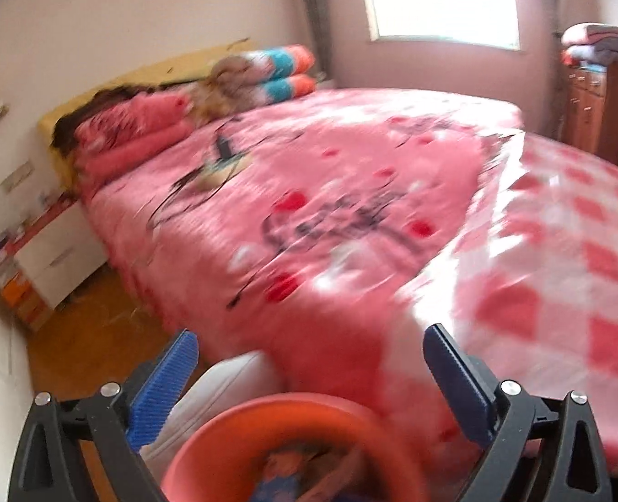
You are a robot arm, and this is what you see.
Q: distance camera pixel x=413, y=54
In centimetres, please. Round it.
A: 204
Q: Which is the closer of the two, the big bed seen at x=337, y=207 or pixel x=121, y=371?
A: big bed seen at x=337, y=207
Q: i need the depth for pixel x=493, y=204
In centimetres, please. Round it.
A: 29
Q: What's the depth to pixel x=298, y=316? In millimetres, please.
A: 328
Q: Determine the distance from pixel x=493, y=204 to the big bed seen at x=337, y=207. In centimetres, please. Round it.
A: 29
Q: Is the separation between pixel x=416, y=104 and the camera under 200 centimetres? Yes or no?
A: Yes.
